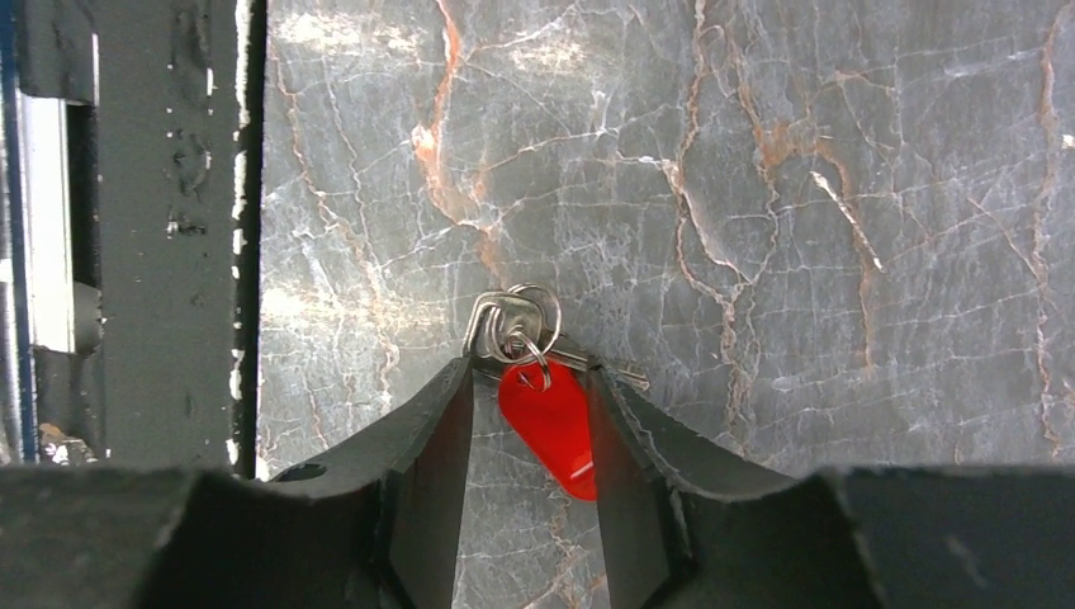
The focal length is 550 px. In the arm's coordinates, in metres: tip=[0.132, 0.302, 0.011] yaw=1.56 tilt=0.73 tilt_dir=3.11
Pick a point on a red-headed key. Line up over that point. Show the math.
Red-headed key: at (548, 428)
Where the gripper would land: (528, 364)
Gap right in the image ≈ 0.005 m
Gap up in the image ≈ -0.019 m
Image right, in the arm's axes = (cos(yaw), sin(yaw)) = (cos(1.56), sin(1.56)) = (0.011, 1.000)
Image up, in the arm's axes = (-sin(yaw), cos(yaw)) = (-1.000, 0.011)
Move = gap right × image right + gap up × image up = 0.005 × (0.011, 1.000) + (-0.019) × (-1.000, 0.011) = (0.019, 0.005) m
New position = tip + move = (0.132, 0.302) + (0.019, 0.005) = (0.151, 0.307) m
Distance to move = √(0.019² + 0.005²) = 0.01965 m
Already lined up (within 0.02 m)? 0.01965 < 0.02, so yes
